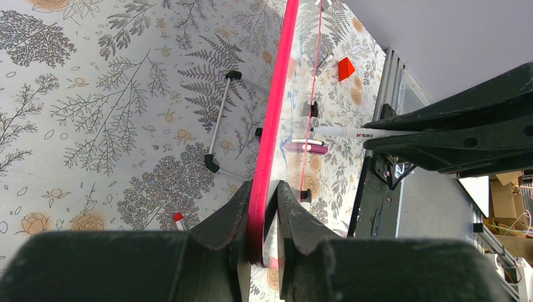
### Should a hand pushing the metal rod seen at x=228, y=82 toward the gripper rest on its right side, camera's view?
No

### Imagine showing someone this image flipped left-to-right; which object would they see farther right, the marker seen at x=359, y=133 or the metal rod seen at x=228, y=82?
The metal rod

### Should a person facing the camera turn left to look at the marker seen at x=359, y=133?
Yes

### If someone said the marker seen at x=359, y=133 is nearer the camera than the metal rod seen at x=228, y=82, would they be wrong or right?
Right

